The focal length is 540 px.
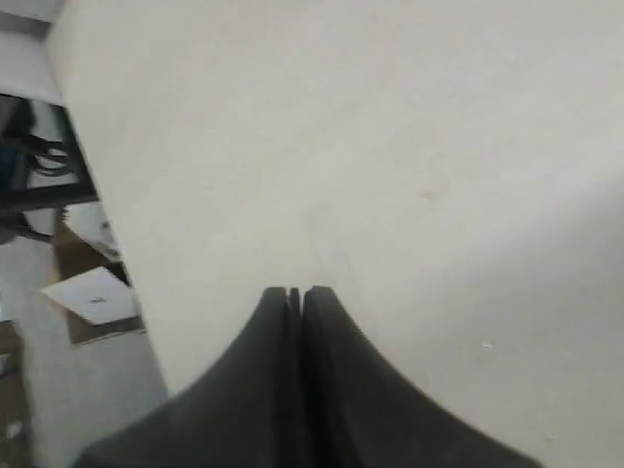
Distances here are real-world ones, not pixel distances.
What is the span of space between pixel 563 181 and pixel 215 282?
236 mm

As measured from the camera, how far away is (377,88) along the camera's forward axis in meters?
0.264

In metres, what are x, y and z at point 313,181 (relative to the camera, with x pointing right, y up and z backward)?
(0.001, 0.030, -0.301)

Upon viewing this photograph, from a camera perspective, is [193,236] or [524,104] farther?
[193,236]

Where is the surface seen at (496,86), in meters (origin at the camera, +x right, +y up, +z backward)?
(0.077, 0.062, -0.225)

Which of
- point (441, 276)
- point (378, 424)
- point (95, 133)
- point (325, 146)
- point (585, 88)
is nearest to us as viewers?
point (378, 424)

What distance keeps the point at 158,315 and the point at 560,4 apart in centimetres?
34.7

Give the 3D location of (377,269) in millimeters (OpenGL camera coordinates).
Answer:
(34, -18, -279)

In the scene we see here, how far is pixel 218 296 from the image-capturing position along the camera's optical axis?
1.224ft

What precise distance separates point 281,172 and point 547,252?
15.5 centimetres

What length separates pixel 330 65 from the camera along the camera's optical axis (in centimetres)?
28.2

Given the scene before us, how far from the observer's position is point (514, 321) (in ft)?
0.768

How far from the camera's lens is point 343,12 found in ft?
0.892

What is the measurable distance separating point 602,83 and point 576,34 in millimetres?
21

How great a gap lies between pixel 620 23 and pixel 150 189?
32.6cm

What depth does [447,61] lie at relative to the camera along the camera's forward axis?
23.8cm

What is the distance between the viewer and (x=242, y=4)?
321 millimetres

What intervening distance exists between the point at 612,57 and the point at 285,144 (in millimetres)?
170

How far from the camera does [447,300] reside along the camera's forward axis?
10.01 inches

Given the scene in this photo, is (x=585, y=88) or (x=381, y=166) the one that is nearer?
(x=585, y=88)

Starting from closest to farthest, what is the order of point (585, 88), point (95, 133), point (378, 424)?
point (378, 424) → point (585, 88) → point (95, 133)

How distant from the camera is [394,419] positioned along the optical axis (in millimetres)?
69
